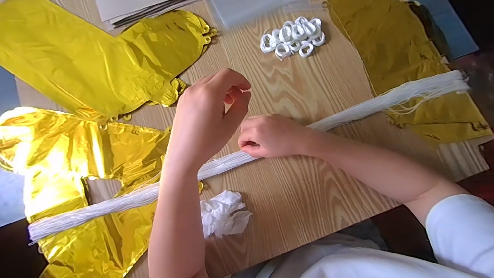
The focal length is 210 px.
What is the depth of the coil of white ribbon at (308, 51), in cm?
42.1
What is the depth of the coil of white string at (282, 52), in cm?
42.0
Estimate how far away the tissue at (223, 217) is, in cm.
36.3
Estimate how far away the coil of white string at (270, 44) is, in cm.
42.5
